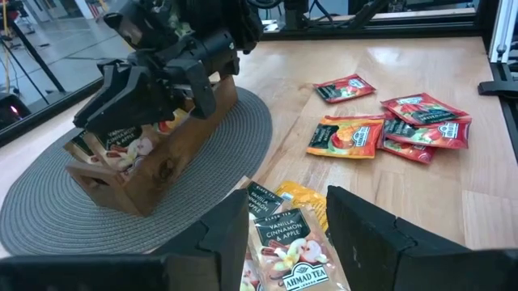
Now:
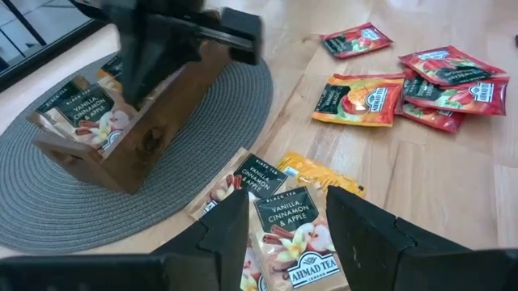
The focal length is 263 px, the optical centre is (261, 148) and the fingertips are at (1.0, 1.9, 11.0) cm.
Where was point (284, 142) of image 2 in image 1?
[281, 172]
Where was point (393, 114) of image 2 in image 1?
[375, 148]
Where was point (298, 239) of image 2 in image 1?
[292, 252]
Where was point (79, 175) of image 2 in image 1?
[100, 199]
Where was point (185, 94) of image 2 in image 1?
[196, 131]
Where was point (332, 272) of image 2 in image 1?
[321, 280]
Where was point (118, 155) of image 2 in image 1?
[138, 179]
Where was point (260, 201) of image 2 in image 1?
[259, 220]
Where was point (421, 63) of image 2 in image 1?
[399, 107]
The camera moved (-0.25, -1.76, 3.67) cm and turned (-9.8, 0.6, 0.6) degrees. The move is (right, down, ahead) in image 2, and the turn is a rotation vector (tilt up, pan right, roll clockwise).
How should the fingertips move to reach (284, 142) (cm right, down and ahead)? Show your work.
In image 1: (281, 172)
Lens distortion: small
Without the rotation = (281, 172) rotated by (9.8, -0.6, -0.6) degrees = (278, 127)
Shift in y = 127 − 142 = -15 px
Pixels from centre = 127 − 148 = -21 px
Depth = (focal length × move down − pixels from centre × move ahead) ÷ shift = (263 × (-1.76) − (-21) × 3.67) ÷ (-15) = (-462.88 − (-77.07)) ÷ (-15) = -385.81 ÷ (-15) = 25.7 cm
Right of the camera = (x − centre x) × depth ÷ focal length = (284 − 261) × 25.7 ÷ 263 = 2.2 cm
Down from the camera = (y − centre y) × depth ÷ focal length = (142 − 148) × 25.7 ÷ 263 = -0.6 cm
Offset = (right, down, depth) − fingertips = (2.2, -0.6, 25.7) − (1.0, 1.9, 11.0) = (1.2, -2.5, 14.7) cm
Between the fingers? no
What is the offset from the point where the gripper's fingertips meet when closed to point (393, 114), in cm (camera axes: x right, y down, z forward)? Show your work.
In image 1: (375, 148)
Lens distortion: small
Without the rotation = (375, 148) rotated by (9.8, -0.6, -0.6) degrees = (373, 101)
Shift in x = 373 − 393 = -20 px
Pixels from centre = 373 − 261 = 112 px
Depth = (focal length × move right − pixels from centre × move ahead) ÷ shift = (263 × (-0.25) − 112 × 3.67) ÷ (-20) = (-65.75 − 411.04) ÷ (-20) = -476.79 ÷ (-20) = 23.8 cm
Right of the camera = (x − centre x) × depth ÷ focal length = (393 − 261) × 23.8 ÷ 263 = 11.9 cm
Down from the camera = (y − centre y) × depth ÷ focal length = (114 − 148) × 23.8 ÷ 263 = -3.1 cm
Offset = (right, down, depth) − fingertips = (11.9, -3.1, 23.8) − (1.0, 1.9, 11.0) = (10.9, -5.0, 12.8) cm
Between the fingers? no
